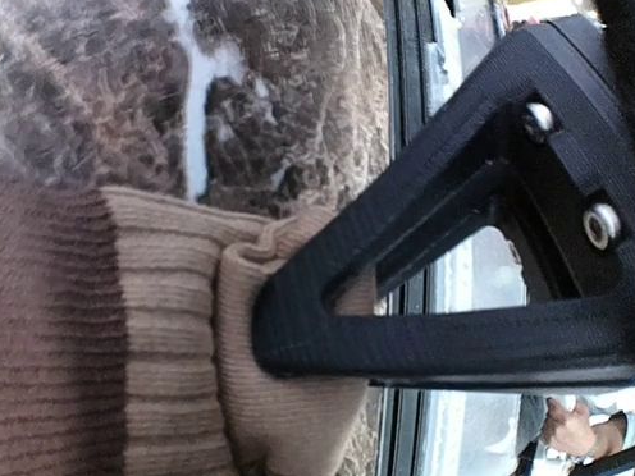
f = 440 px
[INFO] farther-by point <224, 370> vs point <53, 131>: 23 mm.
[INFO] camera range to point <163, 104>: 78 mm.
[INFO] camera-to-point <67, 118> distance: 61 mm.
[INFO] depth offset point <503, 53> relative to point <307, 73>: -50 mm.
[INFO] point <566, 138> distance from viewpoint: 65 mm.
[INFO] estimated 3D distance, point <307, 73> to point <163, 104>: 57 mm.
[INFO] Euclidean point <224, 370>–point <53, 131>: 54 mm.
